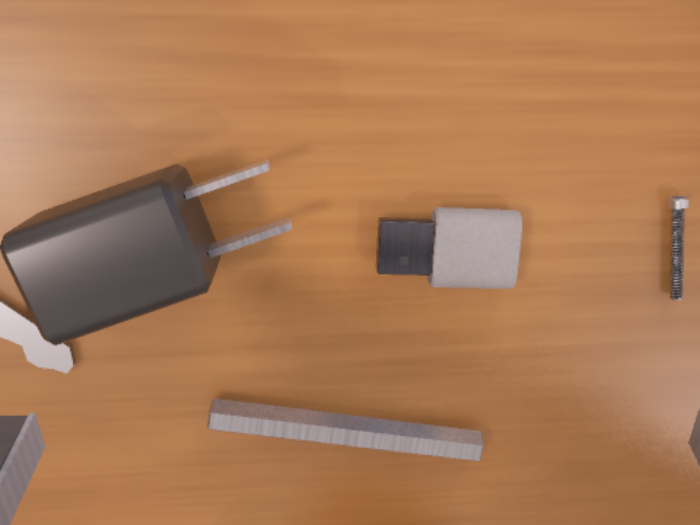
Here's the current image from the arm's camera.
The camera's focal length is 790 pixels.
Along the viewing direction, how far away is the USB stick seen at (452, 247)? Reply in plain English.
Answer:
It's roughly 17.1 centimetres from the lens.
The bolt seen at (677, 244) and the plug seen at (121, 251): which is further from the camera? Reply in plain English.
Answer:
the bolt
Tell me the distance from the viewpoint to the spot at pixel (168, 477). Reply in plain English.
Answer:
19.0 centimetres.
The plug seen at (121, 251) from the USB stick seen at (452, 247), distance? Reply in plain English.
Answer:
Just about 6.9 centimetres.
The spot at pixel (600, 465) closer than the spot at pixel (3, 158)? (yes/no)
Answer:
no
Is the spot at pixel (226, 201) less than 39 centimetres out from the lens? (yes/no)
Answer:
yes
Need depth of the spot at pixel (649, 253) from the camera. Reply in plain English.
Answer:
About 18.3 centimetres from the camera.
what depth is the spot at pixel (594, 500) at
Reply in plain English.
Answer:
Approximately 20.0 centimetres.
